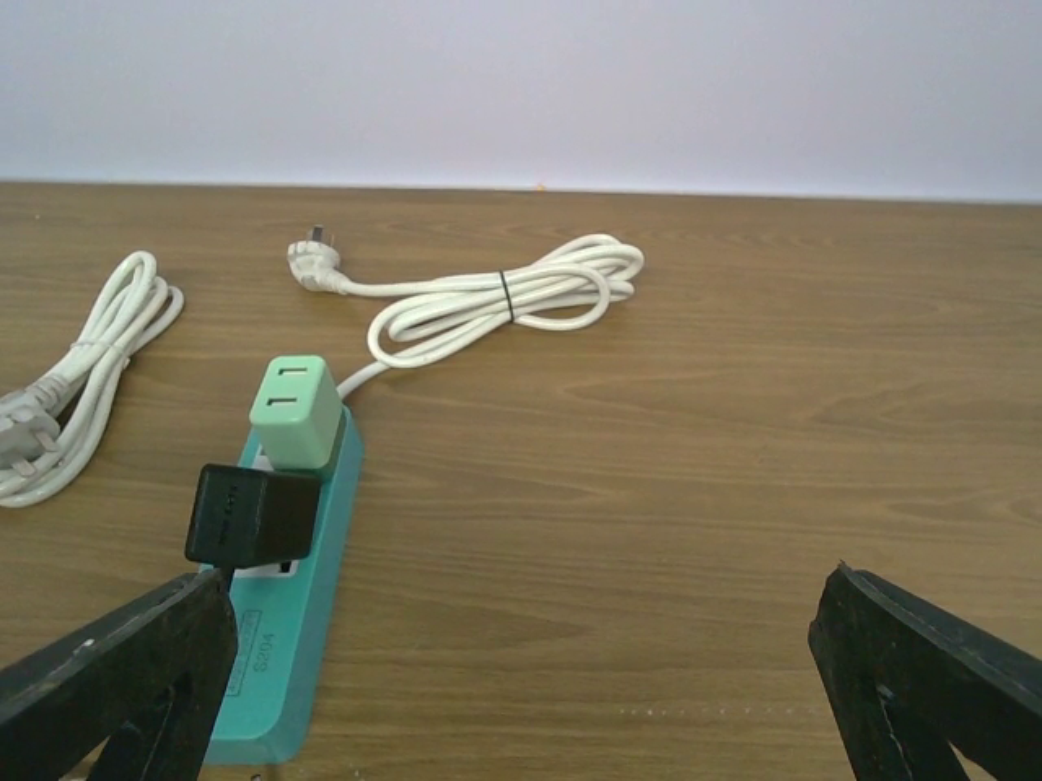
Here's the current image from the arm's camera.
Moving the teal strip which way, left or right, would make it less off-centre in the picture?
Right
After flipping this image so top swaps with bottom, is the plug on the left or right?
Left
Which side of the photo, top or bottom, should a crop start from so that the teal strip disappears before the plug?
Bottom
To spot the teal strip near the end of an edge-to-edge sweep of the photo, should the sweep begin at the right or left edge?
Right
